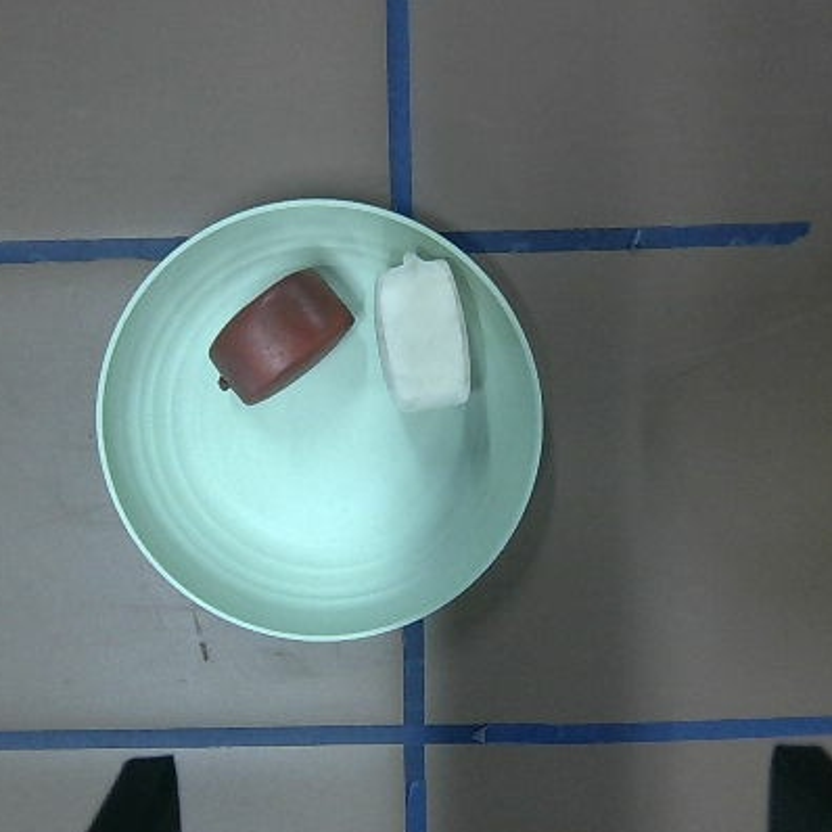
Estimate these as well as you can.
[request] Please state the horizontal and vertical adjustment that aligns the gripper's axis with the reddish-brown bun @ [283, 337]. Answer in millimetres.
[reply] 61 mm to the left and 69 mm up
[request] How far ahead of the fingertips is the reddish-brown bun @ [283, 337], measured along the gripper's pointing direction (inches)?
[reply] around 10.2 in
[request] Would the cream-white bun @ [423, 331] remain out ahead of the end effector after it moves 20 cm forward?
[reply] yep
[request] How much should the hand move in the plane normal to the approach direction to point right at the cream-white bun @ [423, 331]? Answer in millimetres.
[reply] 1 mm to the left and 71 mm up
